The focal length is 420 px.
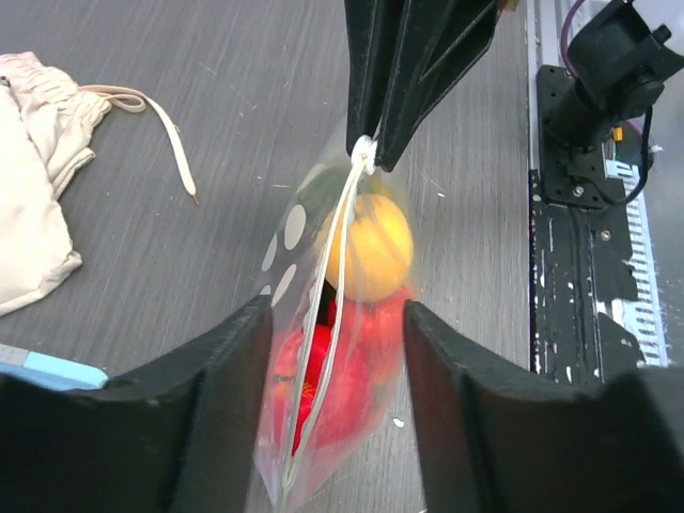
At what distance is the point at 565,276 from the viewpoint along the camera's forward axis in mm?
423

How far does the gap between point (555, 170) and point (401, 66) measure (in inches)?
14.70

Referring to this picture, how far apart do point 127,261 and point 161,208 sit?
0.062m

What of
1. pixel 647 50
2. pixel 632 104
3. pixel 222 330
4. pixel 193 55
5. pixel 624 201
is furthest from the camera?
pixel 193 55

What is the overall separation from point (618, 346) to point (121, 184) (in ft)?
1.694

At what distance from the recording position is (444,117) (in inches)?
19.38

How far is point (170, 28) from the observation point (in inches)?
20.35

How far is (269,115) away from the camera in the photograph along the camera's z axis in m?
0.475

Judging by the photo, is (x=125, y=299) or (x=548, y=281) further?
(x=548, y=281)

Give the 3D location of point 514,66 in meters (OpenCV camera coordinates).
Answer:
(0.222, -0.247, 0.534)

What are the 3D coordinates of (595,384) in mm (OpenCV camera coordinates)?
(21, 10, 34)

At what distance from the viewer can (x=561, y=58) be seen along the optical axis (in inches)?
21.51

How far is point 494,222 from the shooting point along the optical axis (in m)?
0.442

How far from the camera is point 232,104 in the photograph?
0.477 m

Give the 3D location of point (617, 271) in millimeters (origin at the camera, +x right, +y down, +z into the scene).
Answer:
(283, 14, 426)

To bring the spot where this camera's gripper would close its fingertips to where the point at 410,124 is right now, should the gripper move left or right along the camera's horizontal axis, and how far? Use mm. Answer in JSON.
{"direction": "right", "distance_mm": 32}

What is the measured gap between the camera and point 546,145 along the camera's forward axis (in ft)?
1.560

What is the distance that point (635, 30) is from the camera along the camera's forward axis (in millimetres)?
354

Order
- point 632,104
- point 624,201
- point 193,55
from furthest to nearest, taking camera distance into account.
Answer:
point 193,55 → point 624,201 → point 632,104

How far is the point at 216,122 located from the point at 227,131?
1.8 cm

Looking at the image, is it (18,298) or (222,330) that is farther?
(18,298)

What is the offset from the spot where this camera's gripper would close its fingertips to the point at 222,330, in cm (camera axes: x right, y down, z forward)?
(-2.8, 0.2, -4.2)

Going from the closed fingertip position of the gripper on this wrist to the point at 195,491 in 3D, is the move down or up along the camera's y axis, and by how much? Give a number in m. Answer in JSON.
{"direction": "down", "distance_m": 0.019}

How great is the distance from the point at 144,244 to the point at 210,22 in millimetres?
310

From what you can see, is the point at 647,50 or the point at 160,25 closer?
the point at 647,50

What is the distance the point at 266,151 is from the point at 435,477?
425 millimetres

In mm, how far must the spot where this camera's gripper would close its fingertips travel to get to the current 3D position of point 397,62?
95
